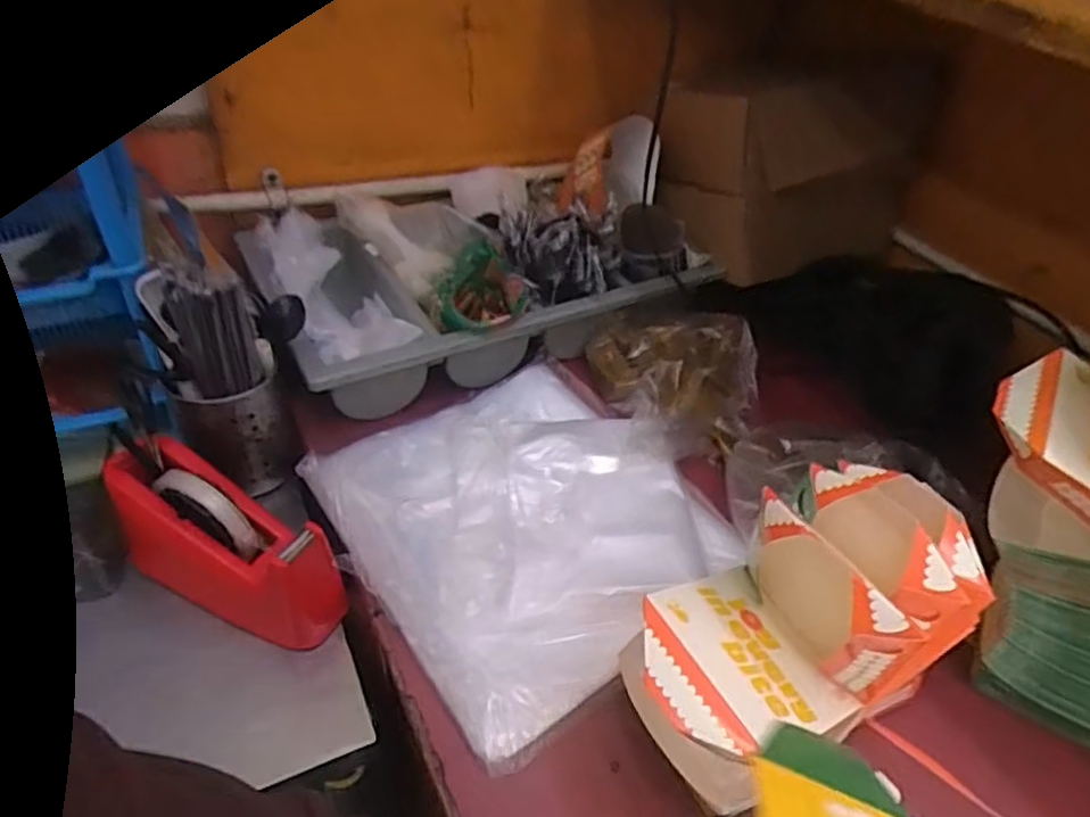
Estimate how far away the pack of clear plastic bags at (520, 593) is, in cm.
61.8
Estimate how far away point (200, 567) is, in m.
0.527
